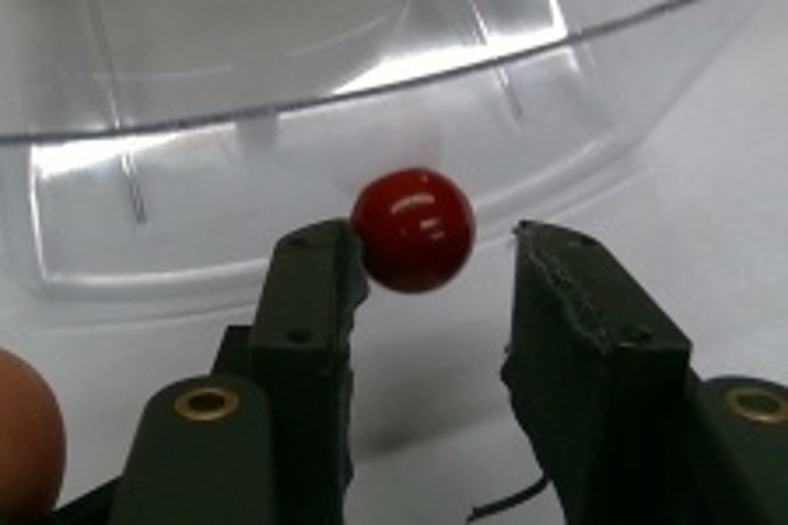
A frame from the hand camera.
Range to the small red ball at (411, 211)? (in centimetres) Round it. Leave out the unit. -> 9
